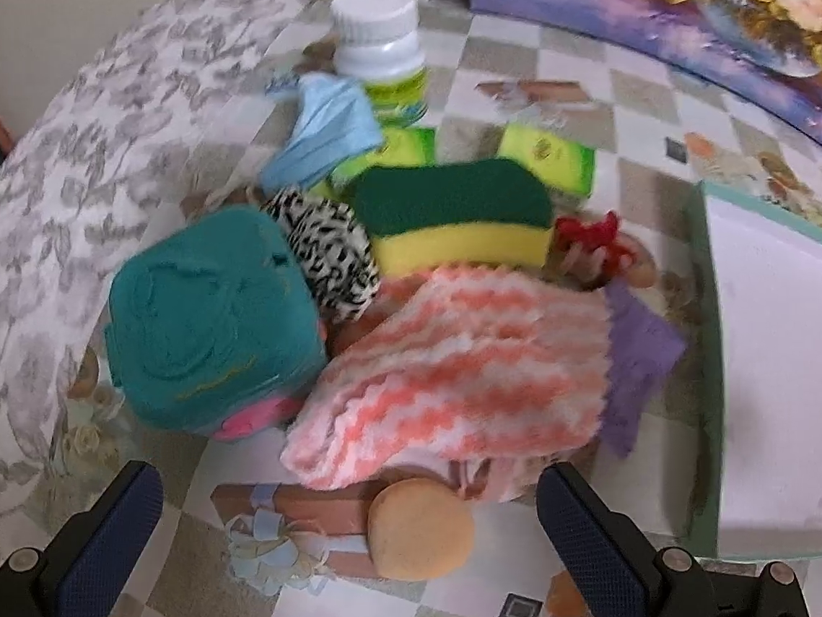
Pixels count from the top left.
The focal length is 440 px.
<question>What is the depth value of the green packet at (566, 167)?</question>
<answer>About 23.4cm.</answer>
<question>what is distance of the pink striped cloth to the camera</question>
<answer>About 16.8cm.</answer>
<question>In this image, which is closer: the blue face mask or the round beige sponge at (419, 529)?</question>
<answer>The round beige sponge.</answer>
